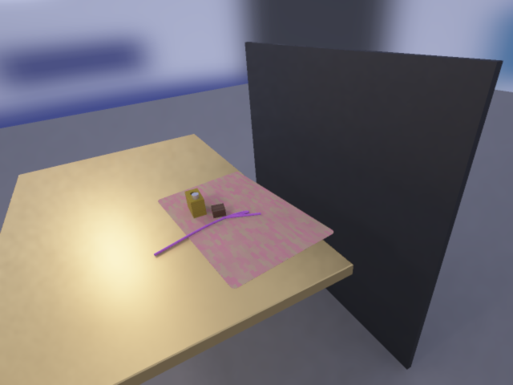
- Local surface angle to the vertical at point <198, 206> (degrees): 0
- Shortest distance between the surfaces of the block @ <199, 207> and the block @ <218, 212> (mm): 15
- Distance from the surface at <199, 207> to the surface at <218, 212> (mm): 54
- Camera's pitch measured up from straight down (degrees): 60
